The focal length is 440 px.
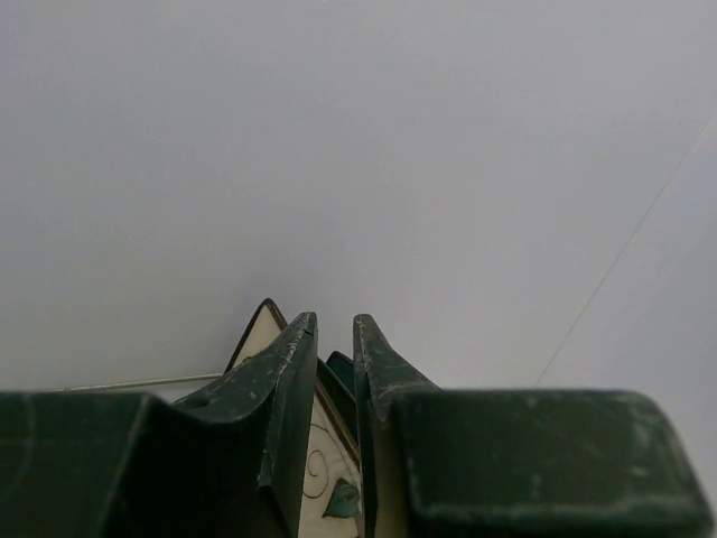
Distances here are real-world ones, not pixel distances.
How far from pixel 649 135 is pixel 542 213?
0.484ft

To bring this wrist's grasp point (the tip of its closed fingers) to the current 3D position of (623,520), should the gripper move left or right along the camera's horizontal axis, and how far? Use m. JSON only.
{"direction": "right", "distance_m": 0.023}

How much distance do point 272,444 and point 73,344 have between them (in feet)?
0.87

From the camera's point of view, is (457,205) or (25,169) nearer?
(25,169)

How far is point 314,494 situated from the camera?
237 mm

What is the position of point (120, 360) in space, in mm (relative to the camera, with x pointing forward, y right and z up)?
(300, -158, -60)

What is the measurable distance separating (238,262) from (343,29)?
162 mm

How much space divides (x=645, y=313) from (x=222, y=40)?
1.818 feet

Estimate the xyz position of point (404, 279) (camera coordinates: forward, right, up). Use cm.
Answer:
(39.5, 4.9, -0.6)

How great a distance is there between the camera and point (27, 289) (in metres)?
0.25

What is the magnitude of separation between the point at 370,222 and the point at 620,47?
0.27m

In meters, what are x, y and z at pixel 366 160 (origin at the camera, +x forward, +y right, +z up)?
(0.313, 0.012, 0.080)

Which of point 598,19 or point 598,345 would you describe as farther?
point 598,345

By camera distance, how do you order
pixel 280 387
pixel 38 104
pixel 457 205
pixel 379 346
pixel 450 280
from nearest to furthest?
pixel 280 387 → pixel 379 346 → pixel 38 104 → pixel 457 205 → pixel 450 280

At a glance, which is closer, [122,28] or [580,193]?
[122,28]

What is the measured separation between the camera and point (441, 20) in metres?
0.28

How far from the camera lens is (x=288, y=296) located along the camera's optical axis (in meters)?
0.34

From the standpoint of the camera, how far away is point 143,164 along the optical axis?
0.799ft

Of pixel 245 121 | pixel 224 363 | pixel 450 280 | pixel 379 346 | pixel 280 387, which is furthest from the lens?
pixel 450 280

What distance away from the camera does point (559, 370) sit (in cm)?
62.0

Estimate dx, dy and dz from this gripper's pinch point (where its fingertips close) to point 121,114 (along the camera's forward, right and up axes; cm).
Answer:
(7.6, -11.3, 9.9)

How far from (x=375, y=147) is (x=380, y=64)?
54 mm

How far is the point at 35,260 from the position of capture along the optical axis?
0.24 metres

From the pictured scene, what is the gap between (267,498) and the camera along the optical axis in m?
0.07

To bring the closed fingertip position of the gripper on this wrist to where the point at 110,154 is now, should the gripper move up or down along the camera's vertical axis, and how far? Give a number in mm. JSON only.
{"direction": "up", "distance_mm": 80}

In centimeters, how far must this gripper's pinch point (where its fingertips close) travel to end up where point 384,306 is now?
25.5

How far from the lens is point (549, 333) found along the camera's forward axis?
0.58 meters
